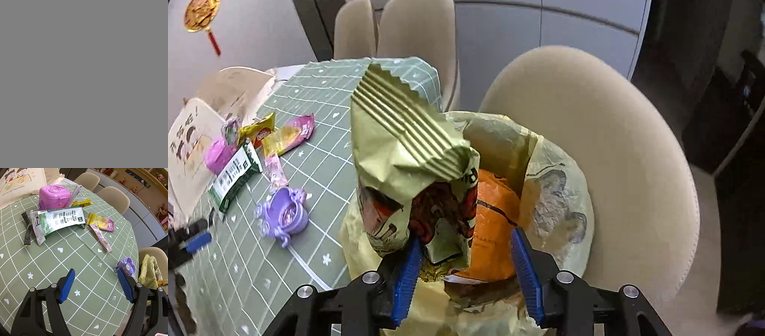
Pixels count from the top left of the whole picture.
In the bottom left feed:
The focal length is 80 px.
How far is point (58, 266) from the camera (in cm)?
16.4
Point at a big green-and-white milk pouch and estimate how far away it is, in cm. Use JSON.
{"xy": [57, 222], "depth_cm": 17.6}
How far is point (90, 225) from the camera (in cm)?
26.4
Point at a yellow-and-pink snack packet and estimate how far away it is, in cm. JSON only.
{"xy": [101, 222], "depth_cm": 30.2}
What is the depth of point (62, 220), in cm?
18.5
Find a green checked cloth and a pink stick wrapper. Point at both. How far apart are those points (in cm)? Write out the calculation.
Green checked cloth: at (38, 271), depth ≈ 13.4 cm
Pink stick wrapper: at (102, 238), depth ≈ 26.0 cm
Offset across the image ≈ 16.8 cm
Depth offset = 26.0 - 13.4 = 12.6 cm
Distance = √(offset across the image² + depth offset²) = √(16.8² + 12.6²) = 21.0 cm
